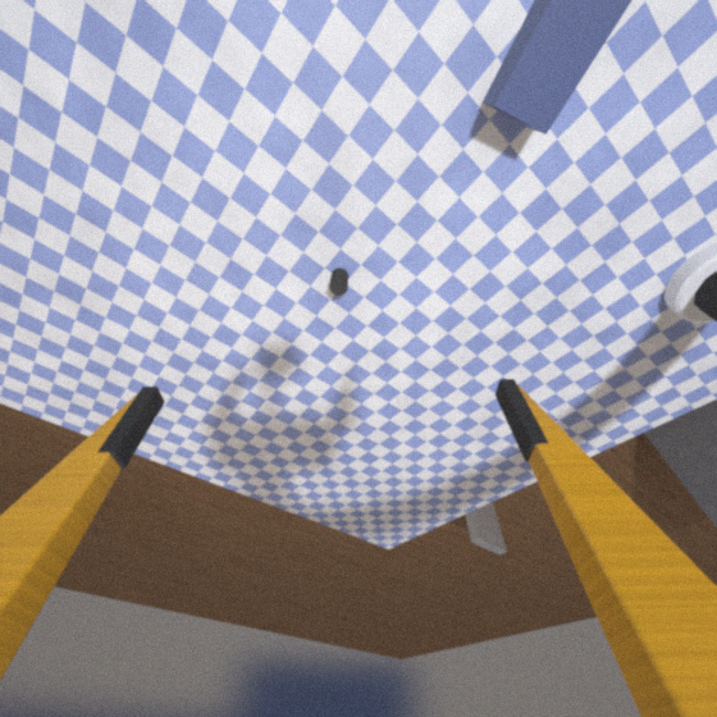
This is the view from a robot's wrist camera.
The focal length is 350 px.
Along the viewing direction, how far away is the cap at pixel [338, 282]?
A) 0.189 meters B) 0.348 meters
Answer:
B)
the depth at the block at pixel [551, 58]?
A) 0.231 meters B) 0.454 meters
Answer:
A)
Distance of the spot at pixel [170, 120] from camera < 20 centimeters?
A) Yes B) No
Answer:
B)
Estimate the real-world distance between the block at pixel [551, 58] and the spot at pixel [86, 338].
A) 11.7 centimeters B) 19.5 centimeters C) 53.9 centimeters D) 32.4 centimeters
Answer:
C)
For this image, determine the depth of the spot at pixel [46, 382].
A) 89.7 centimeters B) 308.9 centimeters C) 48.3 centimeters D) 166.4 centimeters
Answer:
C)
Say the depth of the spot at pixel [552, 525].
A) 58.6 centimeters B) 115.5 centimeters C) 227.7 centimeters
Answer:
C)
